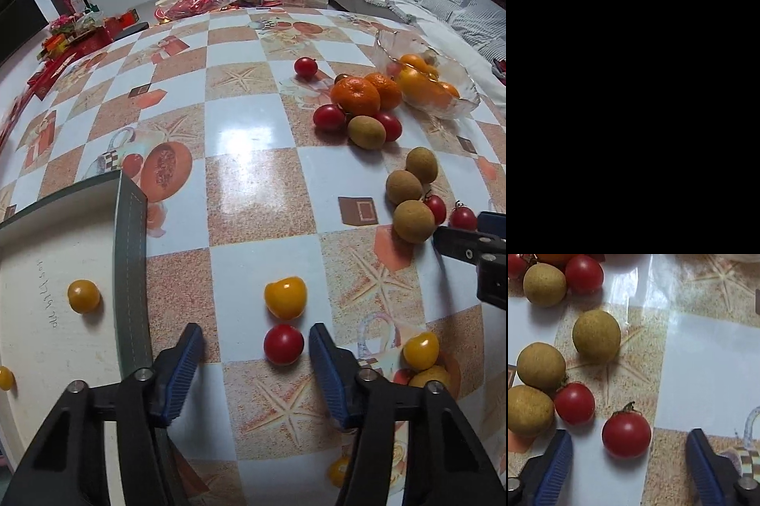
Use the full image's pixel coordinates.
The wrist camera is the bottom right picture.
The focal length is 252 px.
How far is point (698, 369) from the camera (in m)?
0.13
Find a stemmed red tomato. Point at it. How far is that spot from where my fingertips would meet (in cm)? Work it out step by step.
Where the fingertips would meet: pixel (630, 441), depth ~ 12.9 cm
Stemmed red tomato: pixel (626, 435), depth ~ 10.9 cm
Forward = object depth - fingertip depth = 10.9 - 12.9 = -2.0 cm
Right of the fingertips ~ -0.2 cm
Down from the fingertips ~ -0.9 cm
Straight-line distance = sqrt(forward**2 + right**2 + down**2) = sqrt((-2.0)**2 + (-0.2)**2 + (-0.9)**2) = 2.2 cm
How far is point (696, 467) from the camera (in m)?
0.10
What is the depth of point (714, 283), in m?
0.14
